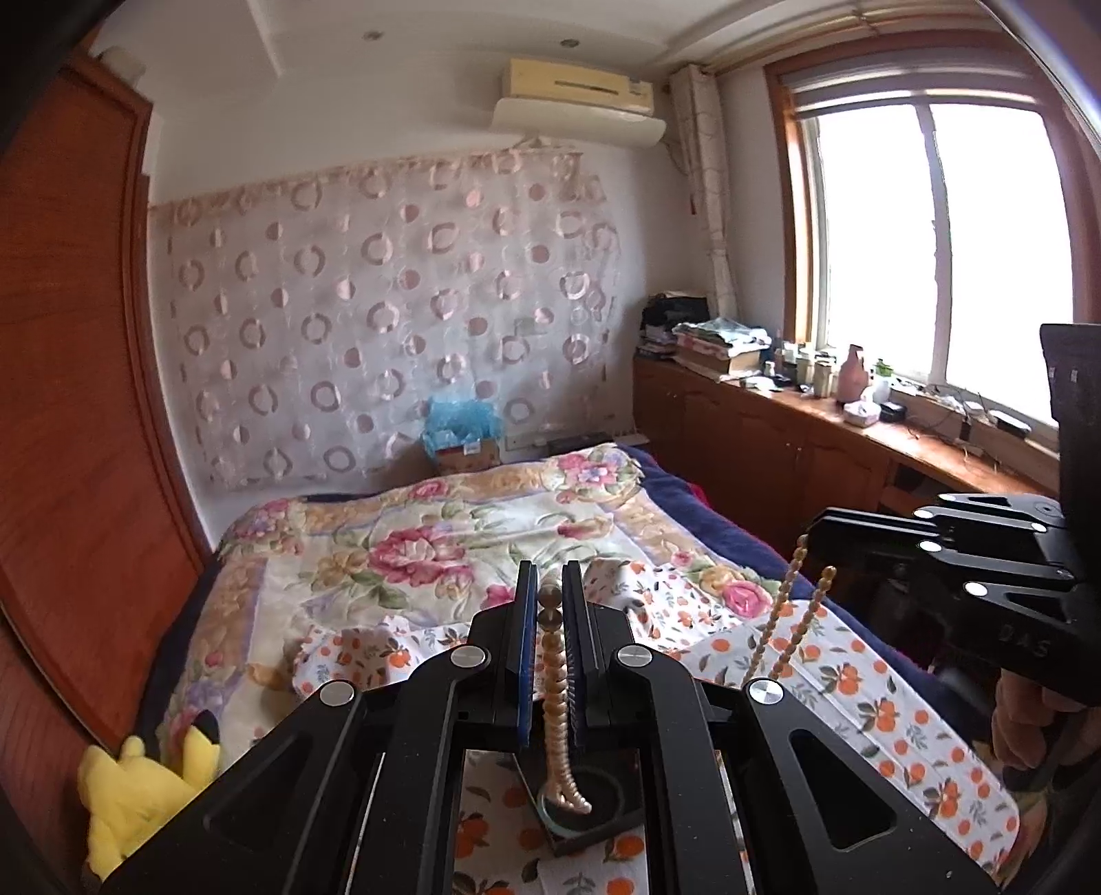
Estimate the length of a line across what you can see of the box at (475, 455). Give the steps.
Physical size ~ 29.6 cm
Endpoints: (436, 466), (499, 450)
Apparent size = sqrt((499 - 436)**2 + (466 - 450)**2) = 65 px
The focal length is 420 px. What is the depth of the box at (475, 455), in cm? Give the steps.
Distance = focal length * physical size / apparent size = 420 * 29.6 / 65 = 191.3 cm
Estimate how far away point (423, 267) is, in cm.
172.4
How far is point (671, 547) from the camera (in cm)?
105.5
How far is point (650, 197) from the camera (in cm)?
193.7
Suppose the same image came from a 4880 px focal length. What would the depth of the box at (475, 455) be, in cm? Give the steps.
Distance = focal length * physical size / apparent size = 4880 * 29.6 / 65 = 2222.3 cm
